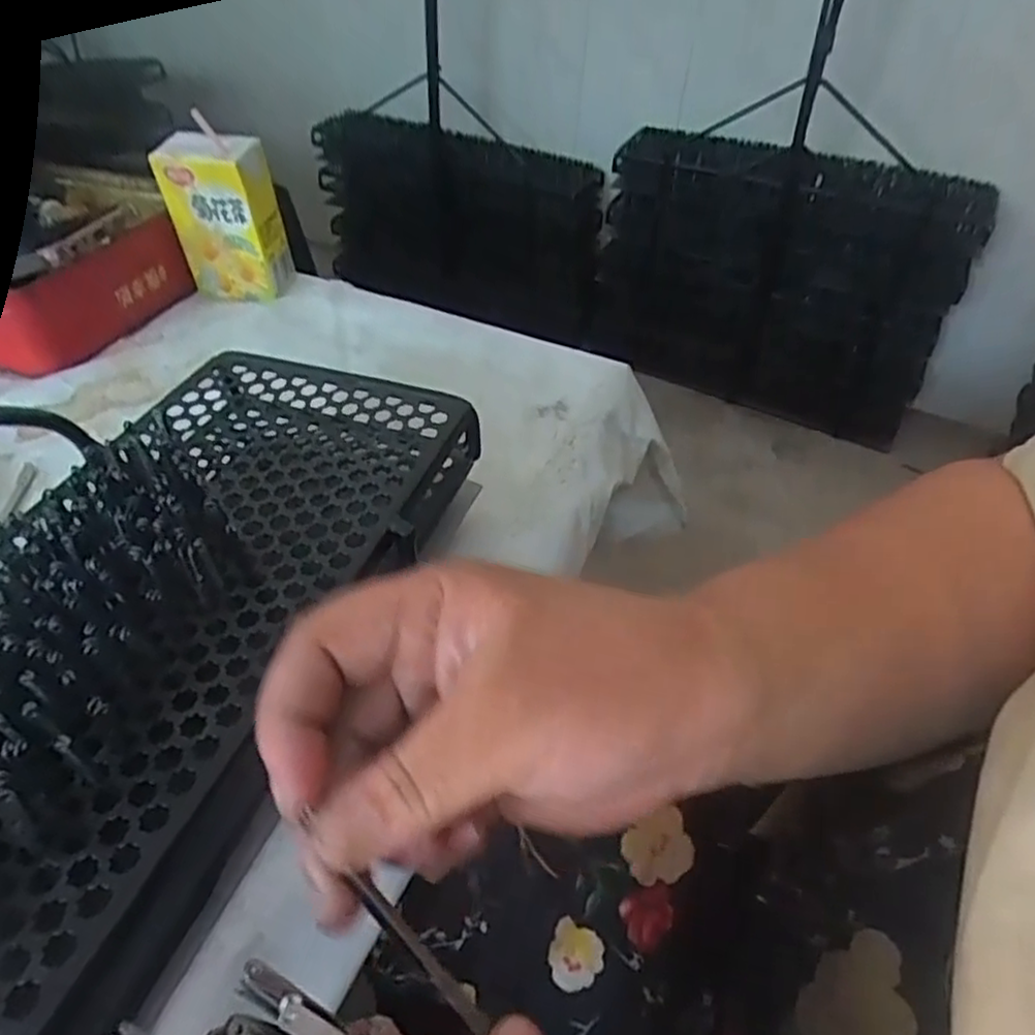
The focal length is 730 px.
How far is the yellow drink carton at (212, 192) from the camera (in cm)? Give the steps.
Edge pixels: (193, 109), (265, 300)
Physical span ≈ 14.9 cm
Apparent span = √((265 − 193)² + (300 − 109)²) = 204 px
Distance from the camera = focal length × physical span / apparent span = 730 × 14.9 / 204 = 53.3 cm
